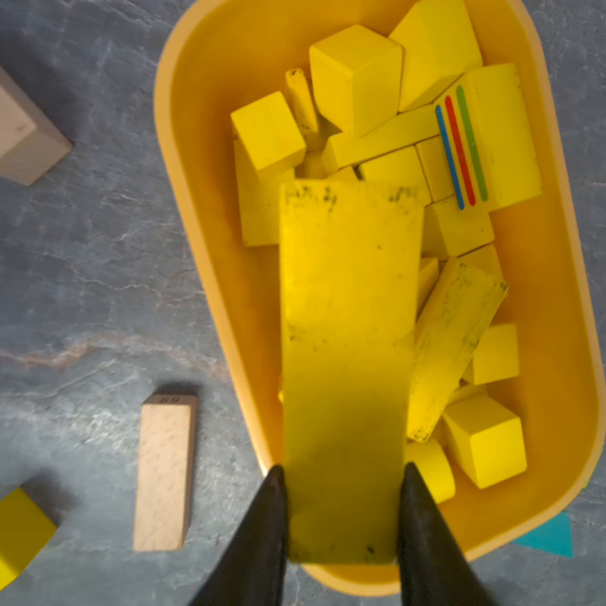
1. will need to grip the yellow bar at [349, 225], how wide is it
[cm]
2.9
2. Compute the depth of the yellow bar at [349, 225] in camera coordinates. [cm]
7.1
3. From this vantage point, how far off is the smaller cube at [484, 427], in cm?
18.1
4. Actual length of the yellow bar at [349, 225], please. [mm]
89
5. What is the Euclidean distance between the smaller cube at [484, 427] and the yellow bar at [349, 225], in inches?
6.1
